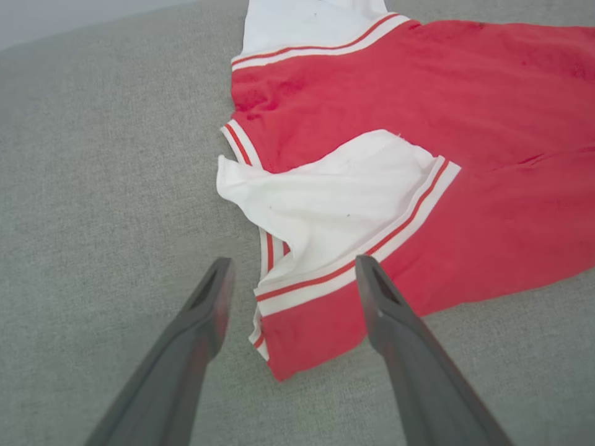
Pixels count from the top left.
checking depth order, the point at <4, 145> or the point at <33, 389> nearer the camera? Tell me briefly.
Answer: The point at <33, 389>, I think.
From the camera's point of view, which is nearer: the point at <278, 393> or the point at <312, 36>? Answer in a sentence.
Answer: The point at <278, 393> is closest.
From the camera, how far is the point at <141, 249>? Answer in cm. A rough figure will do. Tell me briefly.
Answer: Looks like 21 cm.
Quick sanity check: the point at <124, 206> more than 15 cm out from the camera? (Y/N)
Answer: Y.
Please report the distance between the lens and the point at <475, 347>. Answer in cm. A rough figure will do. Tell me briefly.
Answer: Somewhere near 19 cm.
